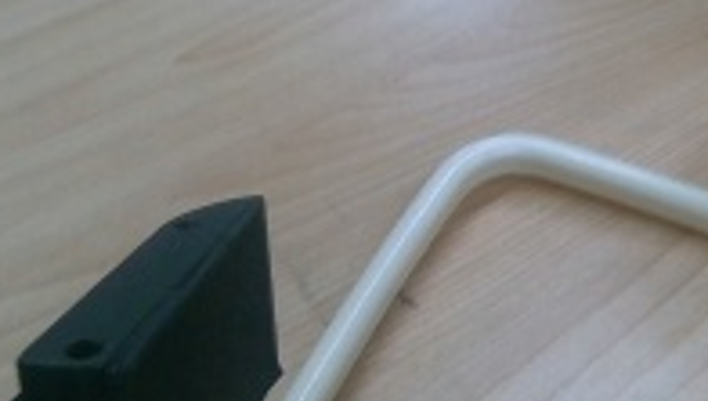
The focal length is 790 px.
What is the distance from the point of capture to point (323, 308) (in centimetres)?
21.7

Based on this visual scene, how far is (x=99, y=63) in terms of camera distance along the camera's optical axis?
0.937 feet

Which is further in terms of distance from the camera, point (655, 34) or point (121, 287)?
point (655, 34)

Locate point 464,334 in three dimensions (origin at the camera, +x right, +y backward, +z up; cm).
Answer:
(3.0, -20.6, -3.5)

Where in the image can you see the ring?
(590, 186)

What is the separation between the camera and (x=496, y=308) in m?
0.21

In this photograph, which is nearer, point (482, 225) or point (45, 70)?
point (482, 225)

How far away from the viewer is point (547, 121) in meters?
0.25

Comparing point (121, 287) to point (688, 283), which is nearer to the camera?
point (121, 287)

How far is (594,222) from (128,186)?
0.14m

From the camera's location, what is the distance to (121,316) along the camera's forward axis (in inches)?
2.98

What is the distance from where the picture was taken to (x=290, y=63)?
275 millimetres

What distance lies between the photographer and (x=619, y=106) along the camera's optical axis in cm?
24.8

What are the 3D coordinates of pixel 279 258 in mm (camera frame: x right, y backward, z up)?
(-20, -228, -16)

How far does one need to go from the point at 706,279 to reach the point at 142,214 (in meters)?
0.16

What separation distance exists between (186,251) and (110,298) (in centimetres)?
1.0

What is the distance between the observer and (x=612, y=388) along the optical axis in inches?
7.54

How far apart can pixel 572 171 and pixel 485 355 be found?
6.3cm
